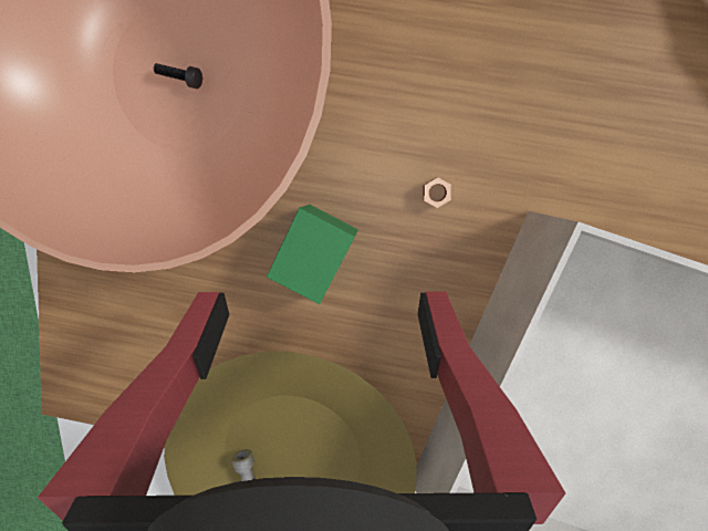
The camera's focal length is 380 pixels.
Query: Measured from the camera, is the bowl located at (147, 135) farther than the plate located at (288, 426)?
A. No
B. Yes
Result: A
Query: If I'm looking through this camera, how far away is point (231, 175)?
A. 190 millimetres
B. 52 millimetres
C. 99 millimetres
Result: A
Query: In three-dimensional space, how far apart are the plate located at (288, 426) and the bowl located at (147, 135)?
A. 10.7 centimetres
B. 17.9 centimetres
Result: B
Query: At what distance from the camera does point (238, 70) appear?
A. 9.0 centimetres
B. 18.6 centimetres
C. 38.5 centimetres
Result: B
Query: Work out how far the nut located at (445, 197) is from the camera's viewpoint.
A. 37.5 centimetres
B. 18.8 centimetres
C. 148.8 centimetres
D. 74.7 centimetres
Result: B
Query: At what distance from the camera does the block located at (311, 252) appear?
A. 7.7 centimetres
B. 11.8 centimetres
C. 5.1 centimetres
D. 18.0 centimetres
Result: D
